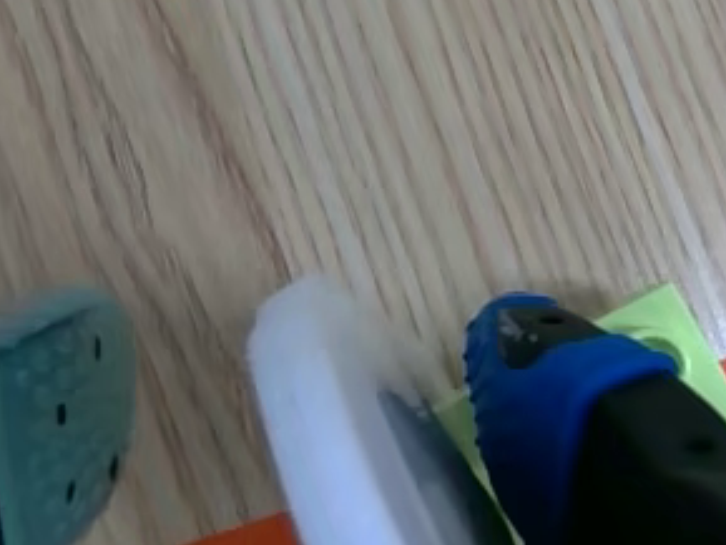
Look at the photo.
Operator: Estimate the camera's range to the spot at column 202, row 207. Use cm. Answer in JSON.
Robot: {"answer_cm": 15.1}
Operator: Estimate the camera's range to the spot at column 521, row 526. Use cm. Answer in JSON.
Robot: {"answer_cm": 12.4}
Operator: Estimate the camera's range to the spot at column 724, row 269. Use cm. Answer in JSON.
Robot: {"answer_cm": 15.0}
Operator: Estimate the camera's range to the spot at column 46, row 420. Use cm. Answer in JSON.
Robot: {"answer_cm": 12.3}
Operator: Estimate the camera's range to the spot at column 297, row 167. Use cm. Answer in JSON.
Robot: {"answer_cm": 15.2}
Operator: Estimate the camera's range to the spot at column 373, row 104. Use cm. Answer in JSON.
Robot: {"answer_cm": 15.3}
